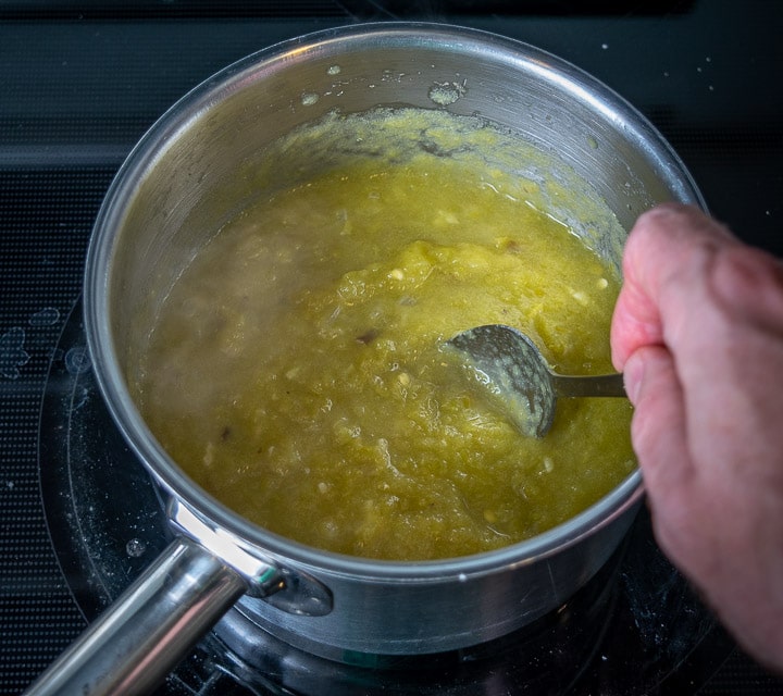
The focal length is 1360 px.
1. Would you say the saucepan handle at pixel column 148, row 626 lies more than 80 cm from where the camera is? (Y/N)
N
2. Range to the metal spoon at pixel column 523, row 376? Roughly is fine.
43 cm
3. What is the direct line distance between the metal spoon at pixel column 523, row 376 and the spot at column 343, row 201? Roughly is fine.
10 cm
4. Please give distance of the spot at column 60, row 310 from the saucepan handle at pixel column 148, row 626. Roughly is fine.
16 cm
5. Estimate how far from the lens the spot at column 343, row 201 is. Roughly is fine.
48 cm
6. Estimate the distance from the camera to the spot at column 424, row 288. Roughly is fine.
46 cm
